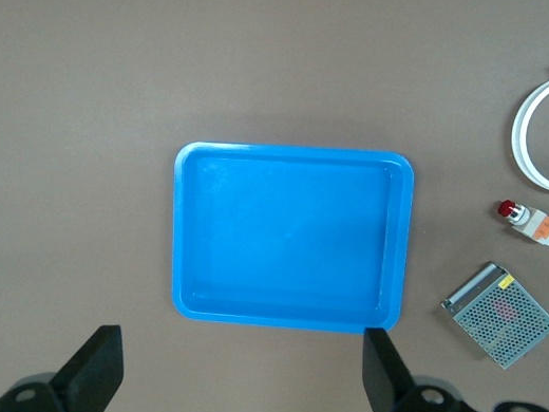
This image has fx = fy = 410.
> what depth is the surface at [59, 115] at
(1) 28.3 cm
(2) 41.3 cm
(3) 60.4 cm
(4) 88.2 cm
(3)
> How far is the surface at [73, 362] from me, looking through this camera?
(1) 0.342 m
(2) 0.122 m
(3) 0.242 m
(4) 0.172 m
(2)
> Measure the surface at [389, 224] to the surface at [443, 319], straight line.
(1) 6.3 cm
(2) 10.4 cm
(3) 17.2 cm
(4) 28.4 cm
(3)
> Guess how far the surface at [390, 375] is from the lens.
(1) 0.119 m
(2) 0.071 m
(1)
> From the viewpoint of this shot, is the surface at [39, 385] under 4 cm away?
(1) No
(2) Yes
(1)
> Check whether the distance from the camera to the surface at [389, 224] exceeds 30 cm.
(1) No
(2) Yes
(2)
